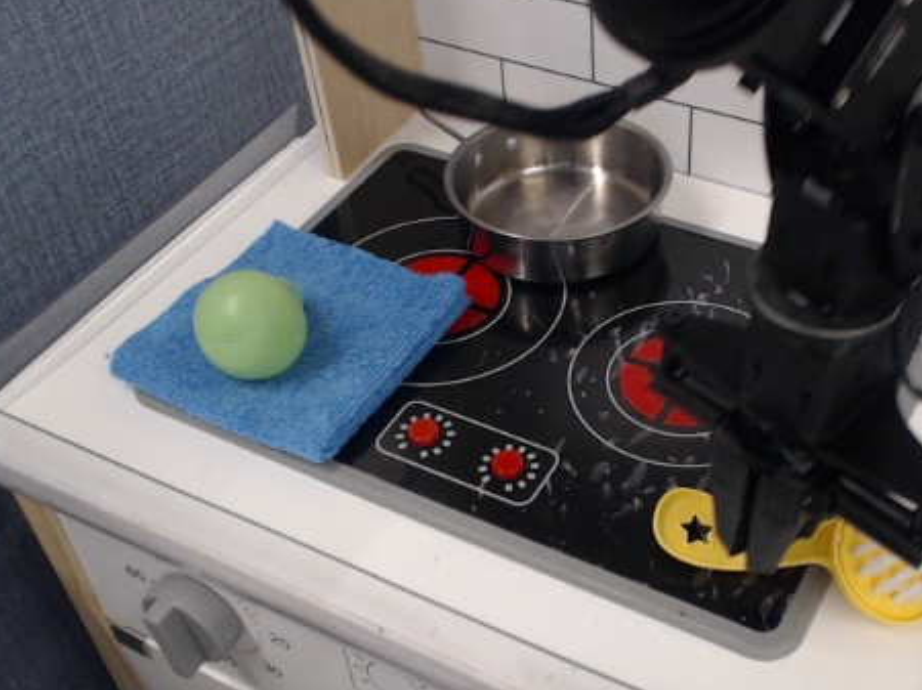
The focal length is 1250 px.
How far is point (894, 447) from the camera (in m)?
0.344
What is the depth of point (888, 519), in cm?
34.9
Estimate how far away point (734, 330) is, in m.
0.374
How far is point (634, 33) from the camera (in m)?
0.214
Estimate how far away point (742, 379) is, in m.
0.354
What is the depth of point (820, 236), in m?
0.301
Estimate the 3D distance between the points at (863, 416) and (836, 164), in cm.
8.2
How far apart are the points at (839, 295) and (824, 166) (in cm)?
3.2
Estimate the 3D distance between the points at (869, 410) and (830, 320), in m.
0.051
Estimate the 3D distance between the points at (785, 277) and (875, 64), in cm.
8.3
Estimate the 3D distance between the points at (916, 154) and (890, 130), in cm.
1.0
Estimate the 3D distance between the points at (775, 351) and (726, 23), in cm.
13.9
